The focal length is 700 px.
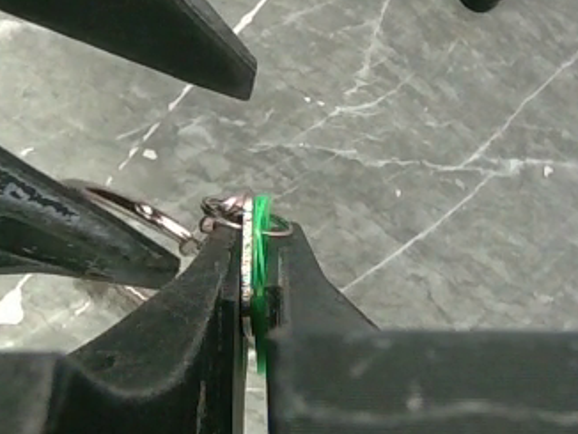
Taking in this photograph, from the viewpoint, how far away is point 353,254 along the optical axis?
0.477 m

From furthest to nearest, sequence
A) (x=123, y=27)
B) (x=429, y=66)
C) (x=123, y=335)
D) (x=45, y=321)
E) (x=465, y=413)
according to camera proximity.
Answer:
(x=429, y=66)
(x=45, y=321)
(x=123, y=27)
(x=123, y=335)
(x=465, y=413)

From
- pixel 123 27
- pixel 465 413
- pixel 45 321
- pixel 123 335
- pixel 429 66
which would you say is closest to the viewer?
pixel 465 413

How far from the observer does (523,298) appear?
1.696 ft

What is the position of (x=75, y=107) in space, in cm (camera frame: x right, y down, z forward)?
(-13.4, -6.9, 43.4)

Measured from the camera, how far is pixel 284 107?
485 millimetres

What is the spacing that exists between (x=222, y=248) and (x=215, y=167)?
0.338 meters

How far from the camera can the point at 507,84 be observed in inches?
22.20

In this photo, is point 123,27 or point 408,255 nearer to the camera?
point 123,27

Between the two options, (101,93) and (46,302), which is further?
(101,93)

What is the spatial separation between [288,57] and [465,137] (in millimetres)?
152

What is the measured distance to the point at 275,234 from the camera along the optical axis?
13.2cm

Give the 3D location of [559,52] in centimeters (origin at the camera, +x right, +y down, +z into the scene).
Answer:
(23.6, -14.3, 59.4)

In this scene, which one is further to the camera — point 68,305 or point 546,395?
point 68,305

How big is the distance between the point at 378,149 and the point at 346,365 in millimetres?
477

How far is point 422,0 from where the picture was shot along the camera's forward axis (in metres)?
0.554

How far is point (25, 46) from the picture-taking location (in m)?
0.431

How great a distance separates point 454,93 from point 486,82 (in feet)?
0.115

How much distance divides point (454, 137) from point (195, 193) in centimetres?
20.9

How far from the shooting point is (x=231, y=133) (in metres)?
0.467

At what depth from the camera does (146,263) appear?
0.144 m

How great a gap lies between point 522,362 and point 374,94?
49.3 cm

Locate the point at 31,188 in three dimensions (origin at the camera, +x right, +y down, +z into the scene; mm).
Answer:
(-45, -5, 123)
